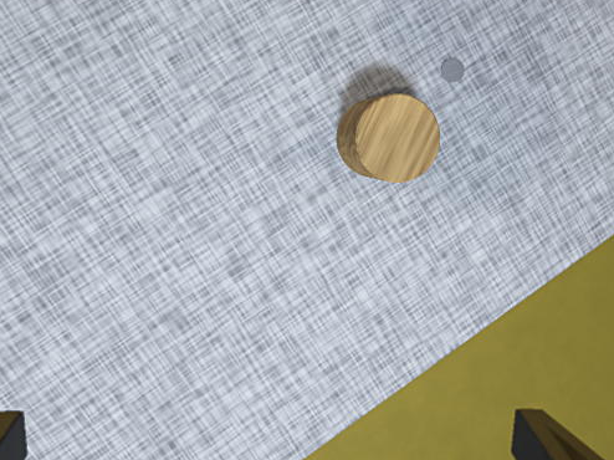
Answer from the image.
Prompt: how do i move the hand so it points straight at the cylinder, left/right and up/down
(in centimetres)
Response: 8 right / 1 up

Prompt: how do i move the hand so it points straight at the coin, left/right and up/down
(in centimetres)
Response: 14 right / 6 up

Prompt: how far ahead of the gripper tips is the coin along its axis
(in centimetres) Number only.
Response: 33

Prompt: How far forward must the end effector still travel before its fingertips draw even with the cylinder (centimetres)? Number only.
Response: 26

